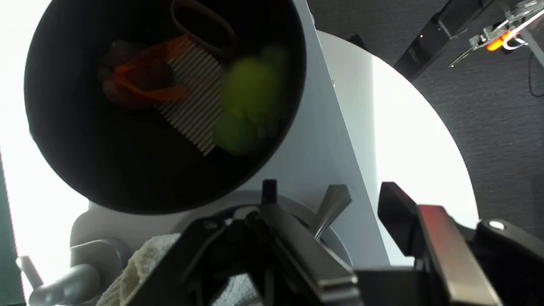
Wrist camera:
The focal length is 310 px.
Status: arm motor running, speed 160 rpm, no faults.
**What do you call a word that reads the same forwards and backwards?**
A word that reads the same in both directions is called a palindrome.

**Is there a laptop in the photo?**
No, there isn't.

**how far behind the spot at [333, 208], depth-wise, is the point at [477, 86] in inches? Return JSON.**
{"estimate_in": 47.6}

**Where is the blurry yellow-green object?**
It is inside the round black container.

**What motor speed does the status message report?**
160 rpm

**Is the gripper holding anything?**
It isn't clear from this view whether the gripper is holding or touching anything.

